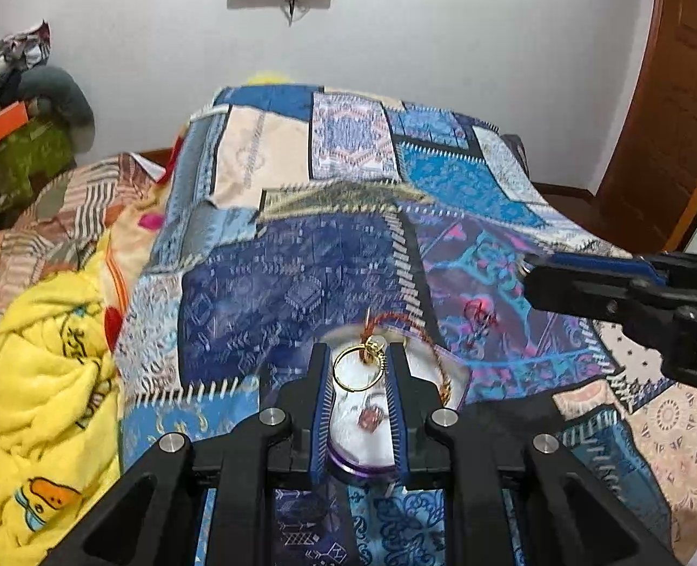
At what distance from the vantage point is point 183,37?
95.2 cm

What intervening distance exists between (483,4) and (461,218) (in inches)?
55.04

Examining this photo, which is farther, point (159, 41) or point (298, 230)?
point (159, 41)

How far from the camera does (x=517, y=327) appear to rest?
0.272 m

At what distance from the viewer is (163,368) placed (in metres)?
0.239

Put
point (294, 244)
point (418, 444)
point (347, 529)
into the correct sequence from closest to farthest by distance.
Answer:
point (418, 444) < point (347, 529) < point (294, 244)

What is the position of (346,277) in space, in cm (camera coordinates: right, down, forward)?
(-0.2, -0.5, 28.1)

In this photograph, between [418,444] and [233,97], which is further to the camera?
[233,97]

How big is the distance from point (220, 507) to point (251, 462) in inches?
0.61

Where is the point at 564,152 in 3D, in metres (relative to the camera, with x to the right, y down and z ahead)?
(1.329, -0.796, 1.620)

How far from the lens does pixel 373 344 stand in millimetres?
213

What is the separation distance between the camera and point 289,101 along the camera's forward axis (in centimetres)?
63.3

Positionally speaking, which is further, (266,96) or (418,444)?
(266,96)

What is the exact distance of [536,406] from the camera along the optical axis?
218 millimetres

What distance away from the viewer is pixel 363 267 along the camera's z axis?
0.290m

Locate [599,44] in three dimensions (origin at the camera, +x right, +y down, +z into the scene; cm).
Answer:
(140.8, -133.7, 108.1)

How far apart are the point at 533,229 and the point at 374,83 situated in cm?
113.1

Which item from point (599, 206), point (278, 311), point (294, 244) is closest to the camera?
point (278, 311)

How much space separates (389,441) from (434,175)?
0.548 metres

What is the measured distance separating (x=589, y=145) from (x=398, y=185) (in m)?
1.971

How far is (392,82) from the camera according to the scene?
126.6 cm

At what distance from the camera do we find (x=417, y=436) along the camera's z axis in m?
0.080

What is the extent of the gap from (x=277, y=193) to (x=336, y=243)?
228mm
